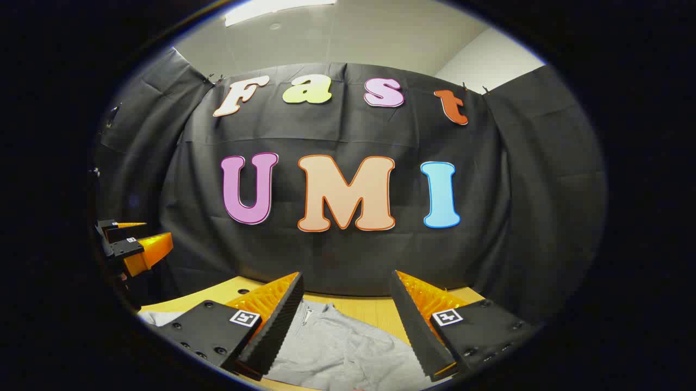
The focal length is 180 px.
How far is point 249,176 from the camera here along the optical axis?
2.072 feet

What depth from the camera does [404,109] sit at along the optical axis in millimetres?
726

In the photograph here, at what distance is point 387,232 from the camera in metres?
0.643

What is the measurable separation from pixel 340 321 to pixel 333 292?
22.2 cm

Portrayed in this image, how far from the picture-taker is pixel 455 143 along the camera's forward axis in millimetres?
703

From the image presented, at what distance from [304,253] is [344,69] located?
113.3 centimetres

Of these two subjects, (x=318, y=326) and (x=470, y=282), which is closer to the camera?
(x=318, y=326)

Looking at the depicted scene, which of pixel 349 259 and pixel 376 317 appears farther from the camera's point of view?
pixel 349 259

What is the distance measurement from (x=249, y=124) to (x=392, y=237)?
0.826m

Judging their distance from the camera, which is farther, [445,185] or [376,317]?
[445,185]

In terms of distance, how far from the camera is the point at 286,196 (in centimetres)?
65.1

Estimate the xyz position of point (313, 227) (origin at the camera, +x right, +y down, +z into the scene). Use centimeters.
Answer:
(-13.2, 11.8, 64.4)

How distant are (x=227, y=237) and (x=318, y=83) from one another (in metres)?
0.966

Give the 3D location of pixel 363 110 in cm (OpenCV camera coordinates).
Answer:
(6.9, -47.2, 71.8)

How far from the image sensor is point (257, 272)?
64.8cm

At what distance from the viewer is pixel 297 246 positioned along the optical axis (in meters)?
0.641

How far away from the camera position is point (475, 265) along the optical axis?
592mm
